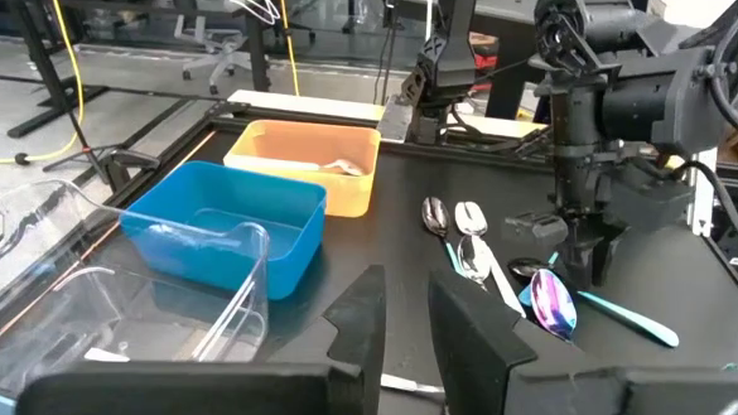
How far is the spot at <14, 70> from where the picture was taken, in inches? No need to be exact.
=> 124 in, roughly.
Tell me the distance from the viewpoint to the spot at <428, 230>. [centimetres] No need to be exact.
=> It's about 51 cm away.
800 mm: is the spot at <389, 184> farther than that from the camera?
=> Nope.
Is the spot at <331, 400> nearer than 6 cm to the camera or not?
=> Yep.
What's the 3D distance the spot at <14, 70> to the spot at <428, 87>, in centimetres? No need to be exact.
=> I'd say 395 cm.
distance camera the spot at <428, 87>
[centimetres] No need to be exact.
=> Somewhere near 59 cm.
